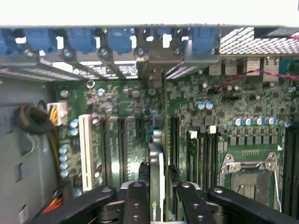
Question: How much deeper does the green motherboard near (127,139) sit in the image than the gpu near (158,186)?
Answer: about 3.0 inches

Question: Estimate how far from the lens the spot at (86,208) is.
Answer: about 3.3 inches

Question: which of the spot at (51,109) and the spot at (147,214) does the camera see from farther away
Answer: the spot at (51,109)

Question: From the camera, how far is the spot at (214,44)?
Answer: about 4.0 inches

Question: What's the camera's distance to the spot at (133,81)?
Answer: about 8.3 inches

Question: From where the camera sits, does the spot at (11,116) lie nearer than the spot at (81,151)?
Answer: yes

Question: what is distance between the gpu near (158,186) and the spot at (133,81)
Answer: about 4.7 inches

Question: What is the true 3D distance from the spot at (86,208) to the green motherboard near (127,139)?
Answer: about 5.3 inches

